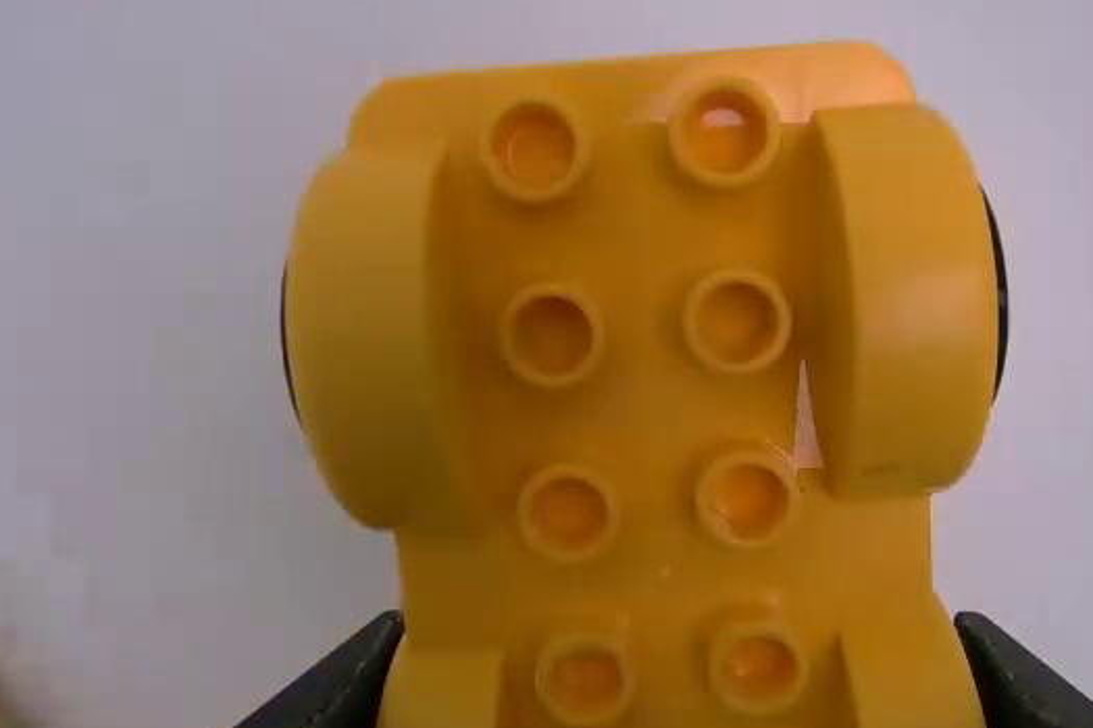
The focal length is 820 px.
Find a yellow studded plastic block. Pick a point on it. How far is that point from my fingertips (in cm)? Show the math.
Where the fingertips would meet: at (671, 662), depth ≈ 9.5 cm
Yellow studded plastic block: at (573, 277), depth ≈ 7.4 cm
Forward = object depth − fingertip depth = 7.4 − 9.5 = -2.1 cm
Right of the fingertips ≈ -0.9 cm
Down from the fingertips ≈ -4.3 cm
Distance = √(forward² + right² + down²) = √((-2.1)² + (-0.9)² + (-4.3)²) = 4.9 cm
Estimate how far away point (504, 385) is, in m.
0.076
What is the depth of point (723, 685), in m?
0.078
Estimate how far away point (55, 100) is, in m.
0.211
